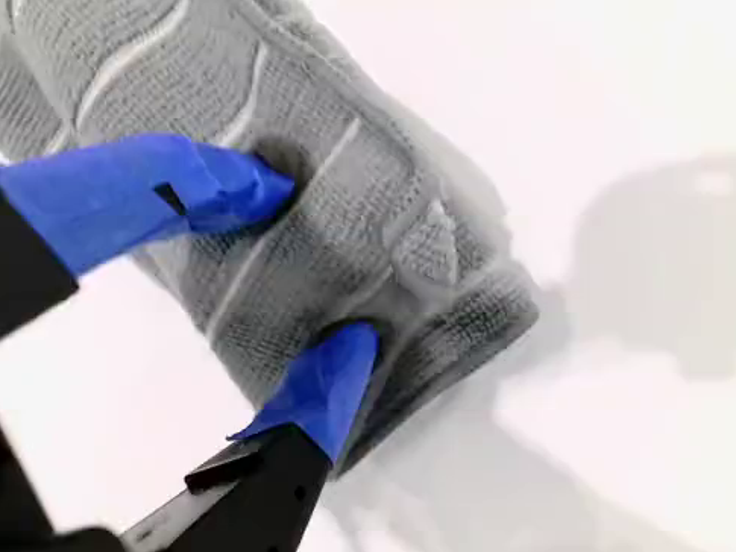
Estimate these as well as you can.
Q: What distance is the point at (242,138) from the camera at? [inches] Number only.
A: 6.6
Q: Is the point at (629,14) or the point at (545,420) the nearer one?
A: point at (629,14)
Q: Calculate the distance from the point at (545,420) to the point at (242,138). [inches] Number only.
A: 4.2
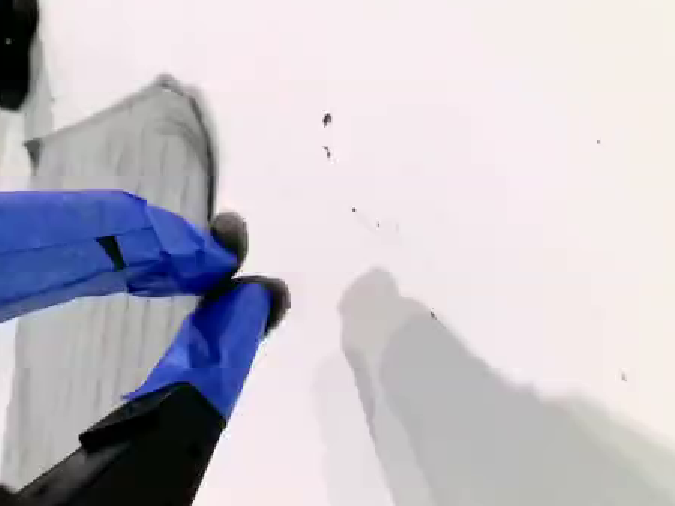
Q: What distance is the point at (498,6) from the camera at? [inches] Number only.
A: 5.1
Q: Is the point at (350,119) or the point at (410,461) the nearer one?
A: point at (410,461)
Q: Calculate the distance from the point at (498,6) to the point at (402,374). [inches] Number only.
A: 2.9
